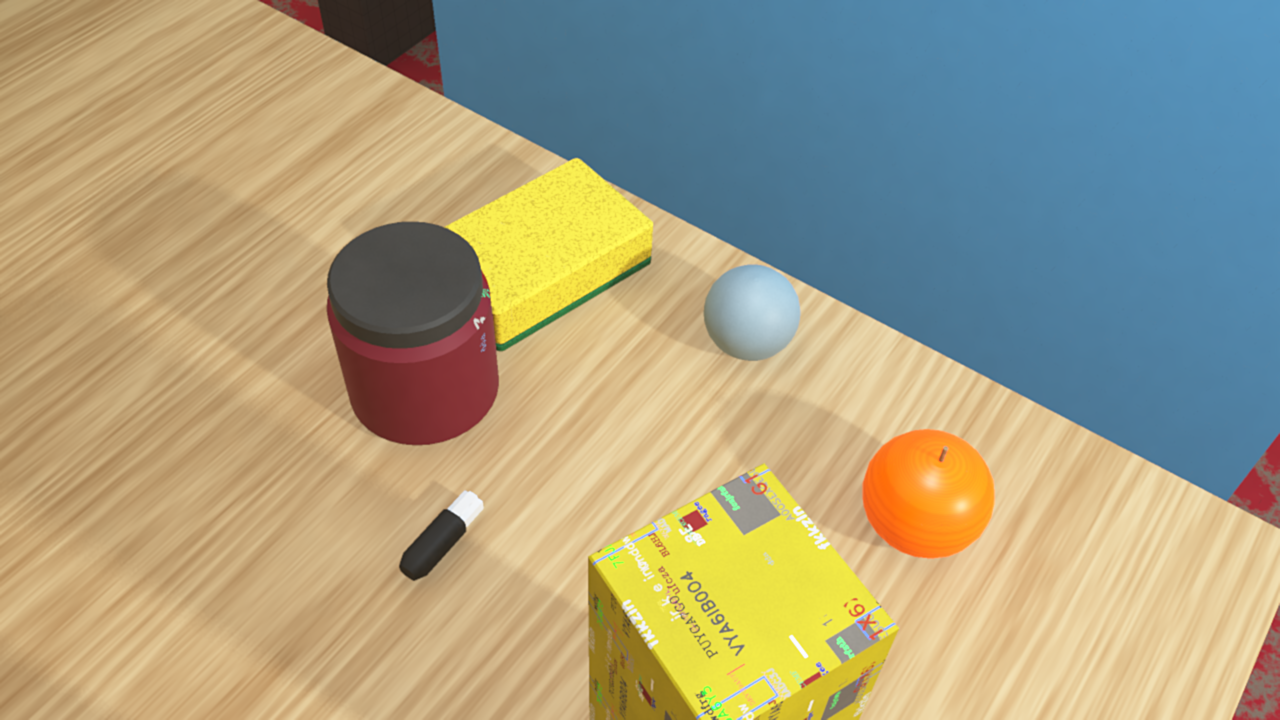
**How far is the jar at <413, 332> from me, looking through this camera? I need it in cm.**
57

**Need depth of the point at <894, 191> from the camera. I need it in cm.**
110

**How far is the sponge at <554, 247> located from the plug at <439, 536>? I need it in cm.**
19

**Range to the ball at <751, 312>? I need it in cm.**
64

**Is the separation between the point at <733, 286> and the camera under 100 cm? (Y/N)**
Y.

